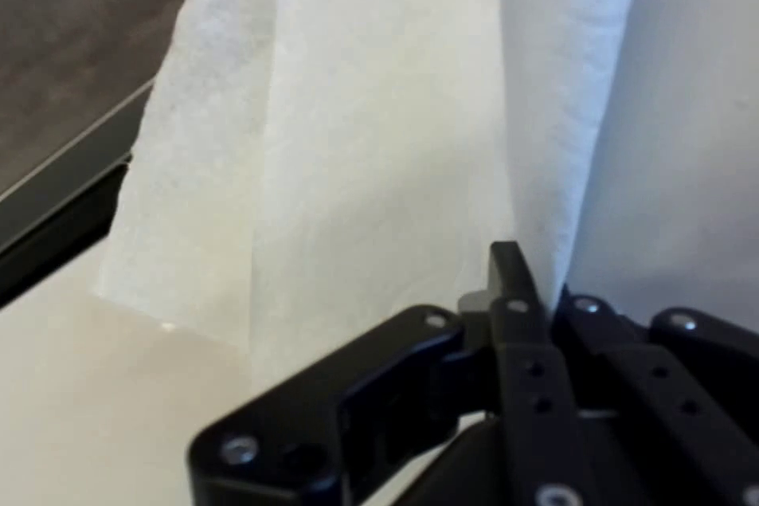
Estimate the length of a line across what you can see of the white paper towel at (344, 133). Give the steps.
Real span ~ 13.1 cm
Edges: (155, 89), (583, 189)
Span in the image = sqrt((583 - 155)**2 + (189 - 89)**2) = 440 px
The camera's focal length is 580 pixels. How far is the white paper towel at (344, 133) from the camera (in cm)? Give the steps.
Distance from the camera = focal length * real span / span in the image = 580 * 13.1 / 440 = 17.3 cm
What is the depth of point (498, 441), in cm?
8.3
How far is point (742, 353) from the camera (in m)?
0.109
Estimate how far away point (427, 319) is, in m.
0.119
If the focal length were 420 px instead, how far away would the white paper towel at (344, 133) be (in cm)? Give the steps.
Distance from the camera = focal length * real span / span in the image = 420 * 13.1 / 440 = 12.5 cm
